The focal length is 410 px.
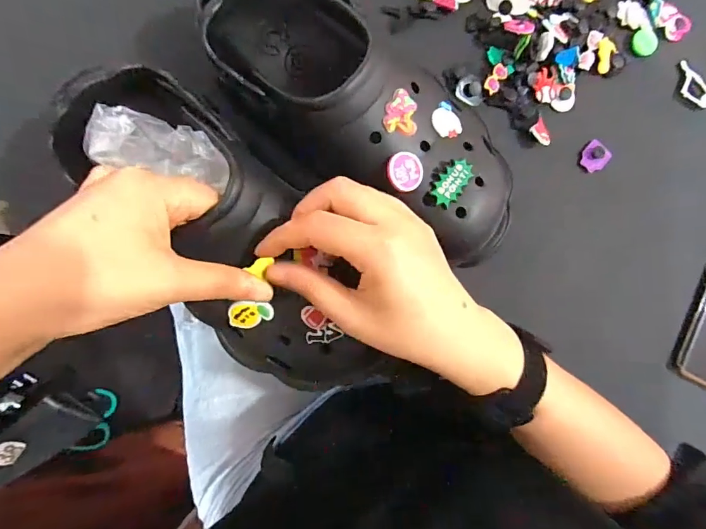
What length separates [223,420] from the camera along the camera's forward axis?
50.5 cm

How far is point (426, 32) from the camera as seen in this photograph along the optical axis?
355 millimetres

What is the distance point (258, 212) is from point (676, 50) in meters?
0.428

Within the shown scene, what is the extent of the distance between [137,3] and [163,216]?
0.930 ft

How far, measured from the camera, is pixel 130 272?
0.194 metres

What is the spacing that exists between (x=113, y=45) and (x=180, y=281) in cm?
29.1

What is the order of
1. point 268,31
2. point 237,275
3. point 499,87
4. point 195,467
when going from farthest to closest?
1. point 195,467
2. point 499,87
3. point 268,31
4. point 237,275

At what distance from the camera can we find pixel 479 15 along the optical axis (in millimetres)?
358

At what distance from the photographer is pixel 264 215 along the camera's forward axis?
24.3 centimetres

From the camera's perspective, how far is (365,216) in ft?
0.723

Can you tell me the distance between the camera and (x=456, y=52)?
35.4 centimetres

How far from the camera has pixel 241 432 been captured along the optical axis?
1.617 ft

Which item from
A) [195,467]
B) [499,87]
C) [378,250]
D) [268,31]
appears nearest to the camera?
[378,250]

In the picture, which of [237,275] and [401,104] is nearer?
[237,275]

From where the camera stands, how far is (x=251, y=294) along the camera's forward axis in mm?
233

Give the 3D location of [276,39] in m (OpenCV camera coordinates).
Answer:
(-0.054, -0.162, 0.300)

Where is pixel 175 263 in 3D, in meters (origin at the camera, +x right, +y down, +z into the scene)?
(-0.086, 0.000, 0.209)

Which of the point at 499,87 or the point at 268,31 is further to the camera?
the point at 499,87

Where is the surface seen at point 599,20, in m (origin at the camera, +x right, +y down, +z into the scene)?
(0.232, -0.229, 0.365)

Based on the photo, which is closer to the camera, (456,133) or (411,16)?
(456,133)

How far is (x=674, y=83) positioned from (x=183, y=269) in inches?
18.37

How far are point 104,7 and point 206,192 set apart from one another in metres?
0.274

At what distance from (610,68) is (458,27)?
0.151 m
